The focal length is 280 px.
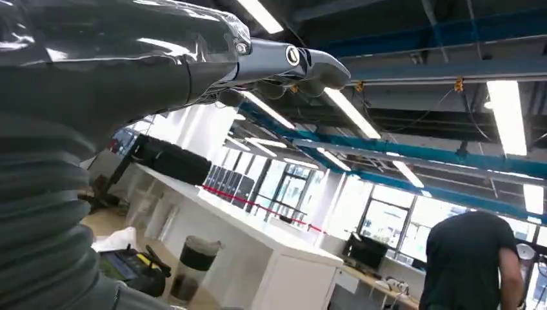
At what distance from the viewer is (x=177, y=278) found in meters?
0.670

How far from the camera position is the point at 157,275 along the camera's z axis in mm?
611

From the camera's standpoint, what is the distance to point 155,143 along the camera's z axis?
41.52 inches

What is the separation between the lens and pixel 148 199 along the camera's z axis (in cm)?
112.8
